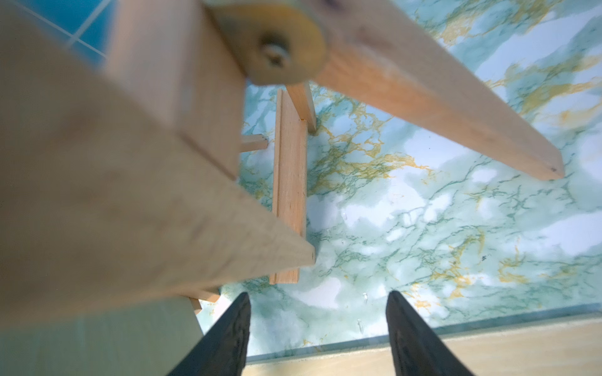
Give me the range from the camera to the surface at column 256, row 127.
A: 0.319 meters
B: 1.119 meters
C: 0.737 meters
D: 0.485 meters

A: 0.319 meters

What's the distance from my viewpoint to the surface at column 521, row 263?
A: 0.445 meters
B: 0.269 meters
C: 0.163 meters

C: 0.163 meters

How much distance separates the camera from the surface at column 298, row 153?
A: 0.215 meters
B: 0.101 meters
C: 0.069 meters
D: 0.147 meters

A: 0.215 meters

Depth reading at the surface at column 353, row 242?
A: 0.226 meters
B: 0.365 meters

A: 0.226 meters

